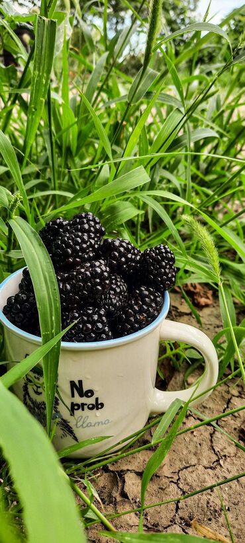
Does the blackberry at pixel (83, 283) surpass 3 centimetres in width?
No
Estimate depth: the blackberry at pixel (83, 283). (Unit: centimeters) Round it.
32 centimetres
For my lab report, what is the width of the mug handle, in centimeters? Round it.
4 centimetres
